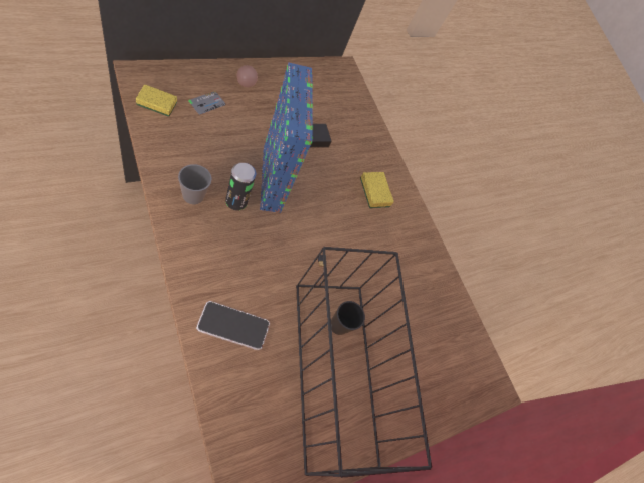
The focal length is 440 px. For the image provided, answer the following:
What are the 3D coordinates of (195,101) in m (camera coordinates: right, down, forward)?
(-0.340, -0.378, 1.191)

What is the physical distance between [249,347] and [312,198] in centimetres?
42.6

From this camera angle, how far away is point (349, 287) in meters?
1.072

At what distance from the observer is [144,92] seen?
1126mm

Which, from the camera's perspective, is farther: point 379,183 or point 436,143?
point 436,143

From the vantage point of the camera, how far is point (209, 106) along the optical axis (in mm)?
1197

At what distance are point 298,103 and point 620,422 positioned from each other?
0.755 meters

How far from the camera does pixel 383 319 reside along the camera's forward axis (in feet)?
3.508

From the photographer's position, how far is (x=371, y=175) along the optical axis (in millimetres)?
1225

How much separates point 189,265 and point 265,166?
0.309m

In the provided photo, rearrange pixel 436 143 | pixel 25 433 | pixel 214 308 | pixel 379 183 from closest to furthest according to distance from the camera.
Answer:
pixel 214 308 → pixel 379 183 → pixel 25 433 → pixel 436 143

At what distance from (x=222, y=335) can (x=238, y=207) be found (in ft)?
1.016

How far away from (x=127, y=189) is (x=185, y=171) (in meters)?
0.879

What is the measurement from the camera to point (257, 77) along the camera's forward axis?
1248 millimetres

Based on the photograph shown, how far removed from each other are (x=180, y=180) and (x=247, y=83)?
39.8cm

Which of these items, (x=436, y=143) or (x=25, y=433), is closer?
(x=25, y=433)

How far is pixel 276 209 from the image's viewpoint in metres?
1.099

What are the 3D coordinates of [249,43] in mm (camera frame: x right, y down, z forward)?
(-224, -607, 1358)

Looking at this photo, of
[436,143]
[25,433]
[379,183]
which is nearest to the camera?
[379,183]

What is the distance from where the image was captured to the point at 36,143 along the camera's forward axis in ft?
5.684

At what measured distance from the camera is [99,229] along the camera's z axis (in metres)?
1.655

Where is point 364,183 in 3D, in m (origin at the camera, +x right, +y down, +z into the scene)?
(0.118, -0.160, 1.219)
